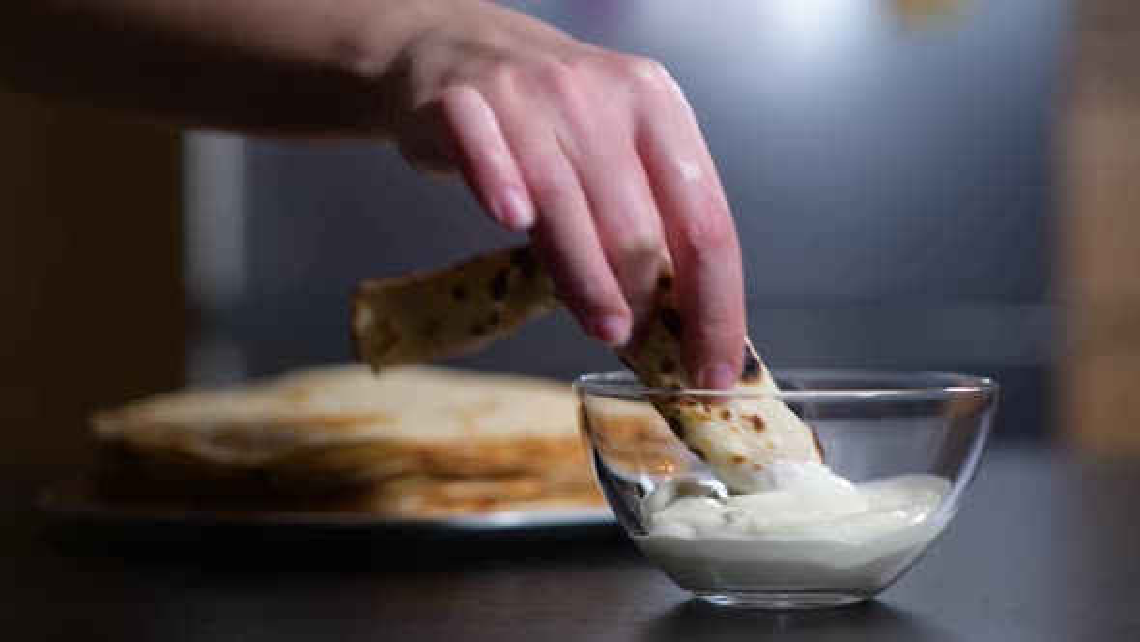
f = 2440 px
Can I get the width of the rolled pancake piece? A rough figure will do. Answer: Something like 0.03 metres.
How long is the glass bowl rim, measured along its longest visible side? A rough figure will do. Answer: Looks like 0.12 metres.
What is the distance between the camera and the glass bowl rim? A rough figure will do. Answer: 0.65 metres.
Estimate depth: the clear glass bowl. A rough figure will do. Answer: Roughly 0.67 metres from the viewpoint.
